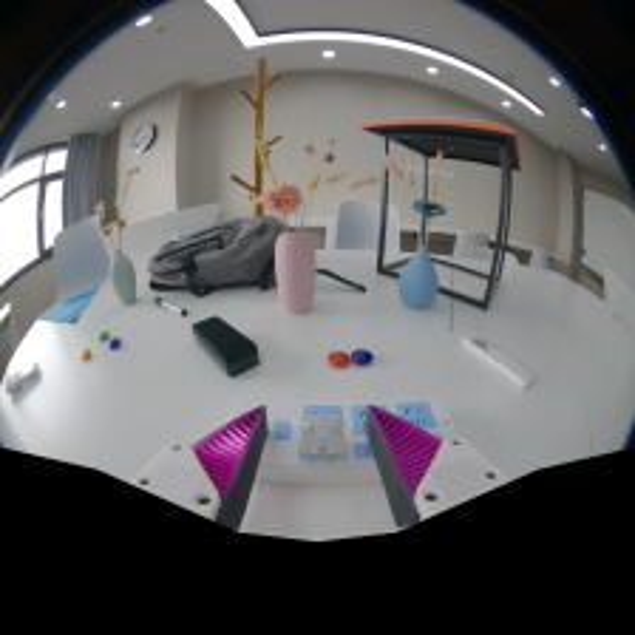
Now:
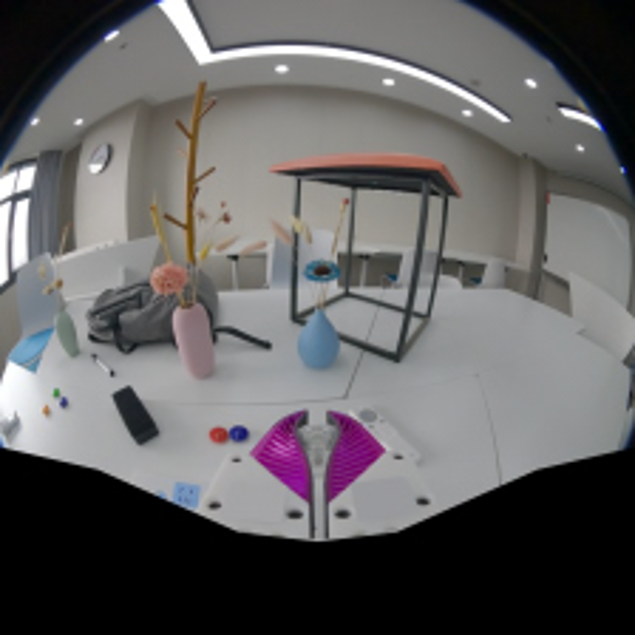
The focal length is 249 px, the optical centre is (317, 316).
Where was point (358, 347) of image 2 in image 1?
[448, 295]
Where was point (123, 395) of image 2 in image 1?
[209, 324]
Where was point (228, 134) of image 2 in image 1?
[278, 114]
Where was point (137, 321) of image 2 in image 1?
[219, 260]
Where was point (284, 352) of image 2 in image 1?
[380, 295]
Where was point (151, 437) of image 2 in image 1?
[249, 368]
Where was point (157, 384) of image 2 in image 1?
[246, 318]
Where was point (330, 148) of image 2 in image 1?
hidden
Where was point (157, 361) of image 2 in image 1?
[241, 301]
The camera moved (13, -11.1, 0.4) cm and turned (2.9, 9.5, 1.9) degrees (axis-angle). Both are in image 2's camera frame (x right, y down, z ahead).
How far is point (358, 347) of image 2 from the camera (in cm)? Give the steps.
Same point in image 1: (448, 295)
Lens distortion: too large to triangulate
Depth by eye ≈ 62.8 cm
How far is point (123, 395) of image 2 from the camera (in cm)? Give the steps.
Same point in image 1: (209, 324)
Lens distortion: too large to triangulate
Depth by eye ≈ 33.5 cm
